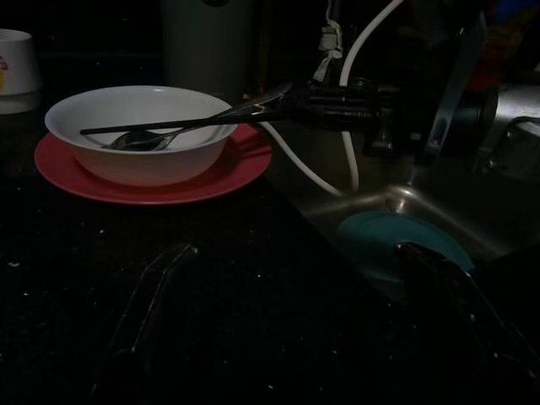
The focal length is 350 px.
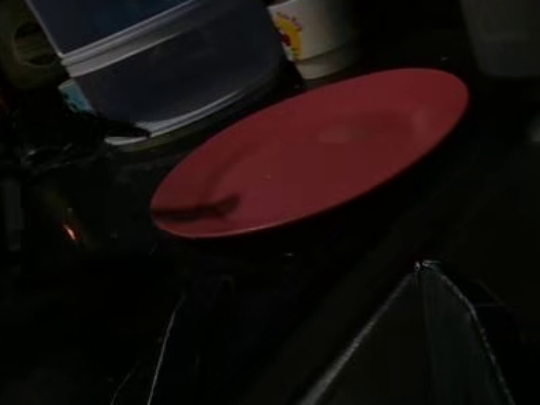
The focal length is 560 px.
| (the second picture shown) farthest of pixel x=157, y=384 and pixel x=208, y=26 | pixel x=208, y=26 |
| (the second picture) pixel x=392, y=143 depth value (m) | 0.34 |
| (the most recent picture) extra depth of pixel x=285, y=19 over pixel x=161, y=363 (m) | 0.47 |
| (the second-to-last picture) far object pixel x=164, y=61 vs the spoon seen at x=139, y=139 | pixel x=164, y=61 |
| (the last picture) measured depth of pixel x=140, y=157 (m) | 0.52 |
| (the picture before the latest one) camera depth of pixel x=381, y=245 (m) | 0.52 |
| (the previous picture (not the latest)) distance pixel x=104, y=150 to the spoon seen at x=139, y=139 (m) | 0.06 |
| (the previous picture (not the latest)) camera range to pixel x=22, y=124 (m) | 0.38 |
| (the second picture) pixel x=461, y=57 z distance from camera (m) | 0.44 |
